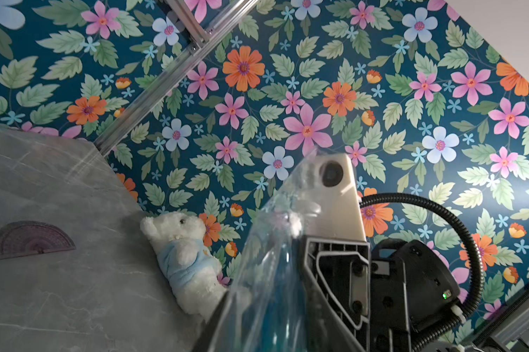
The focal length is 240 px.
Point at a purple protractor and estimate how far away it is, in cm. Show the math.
Position in the image: (32, 240)
Endpoints: (30, 220), (34, 254)
Span in the image = sqrt((34 - 30)^2 + (254 - 220)^2) = 34 px
True span: about 5.4 cm
Distance from the camera = focal length * true span / span in the image = 240 * 5.4 / 34 = 38.1 cm
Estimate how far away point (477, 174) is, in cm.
59.7
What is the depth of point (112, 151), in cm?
68.7
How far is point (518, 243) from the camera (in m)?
0.586
